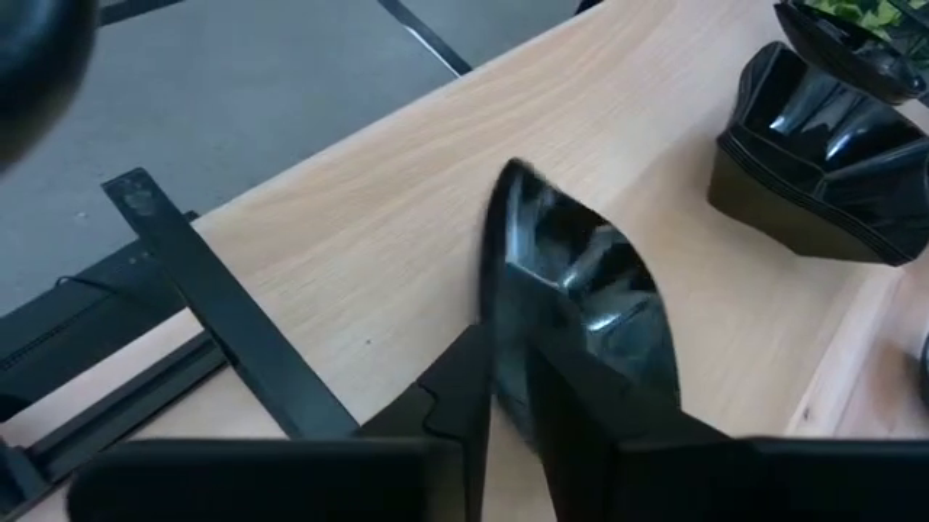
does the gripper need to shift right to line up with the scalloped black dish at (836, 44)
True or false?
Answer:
True.
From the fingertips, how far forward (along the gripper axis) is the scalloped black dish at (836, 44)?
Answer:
Approx. 19.4cm.
